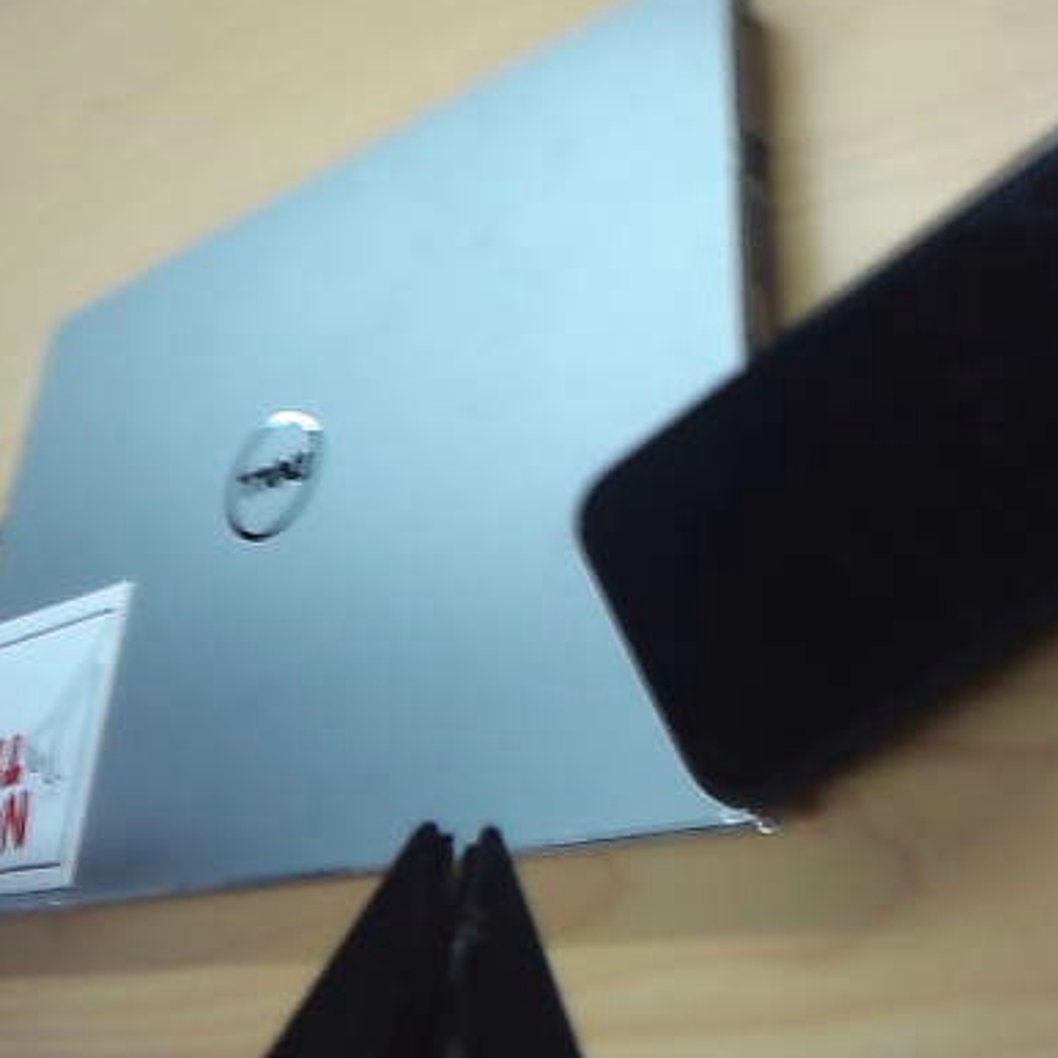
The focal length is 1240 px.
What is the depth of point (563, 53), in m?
0.364
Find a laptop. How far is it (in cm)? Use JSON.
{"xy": [294, 626], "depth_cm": 33.6}
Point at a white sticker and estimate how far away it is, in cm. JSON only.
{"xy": [12, 796], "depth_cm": 38.9}
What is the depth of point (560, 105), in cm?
35.5
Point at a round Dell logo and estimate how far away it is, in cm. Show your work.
Pixel: (275, 470)
Edges: (242, 536), (304, 411)
Size in pixels = √((304 - 242)² + (536 - 411)²) = 140 px
Actual size ≈ 4.1 cm
Depth = focal length × actual size / size in pixels = 1240 × 4.1 / 140 = 36.3 cm
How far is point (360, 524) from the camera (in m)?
0.336
